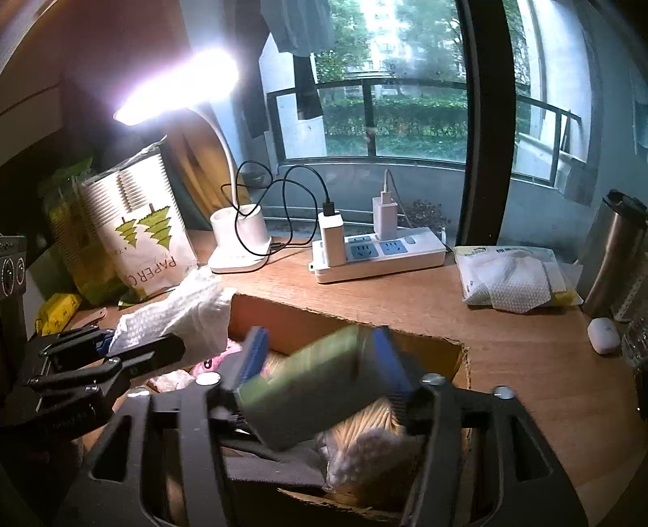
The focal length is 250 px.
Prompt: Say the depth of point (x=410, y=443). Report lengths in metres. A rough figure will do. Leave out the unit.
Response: 0.10

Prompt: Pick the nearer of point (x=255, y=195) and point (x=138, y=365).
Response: point (x=138, y=365)

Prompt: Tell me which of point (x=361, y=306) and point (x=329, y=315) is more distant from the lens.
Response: point (x=361, y=306)

